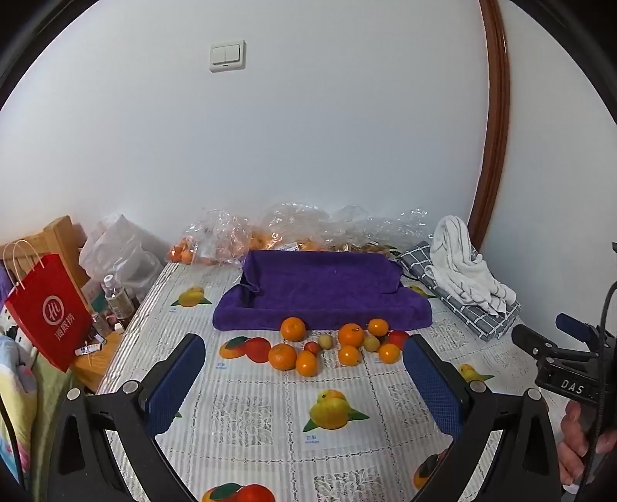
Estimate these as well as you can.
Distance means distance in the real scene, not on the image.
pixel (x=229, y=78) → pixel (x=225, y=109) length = 8.6 cm.
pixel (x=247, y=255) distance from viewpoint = 53.2 cm.
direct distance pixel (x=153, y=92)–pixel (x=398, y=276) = 78.4 cm.
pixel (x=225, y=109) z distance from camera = 47.3 cm.
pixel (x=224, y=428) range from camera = 23.8 cm.
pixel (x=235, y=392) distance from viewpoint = 29.1 cm.
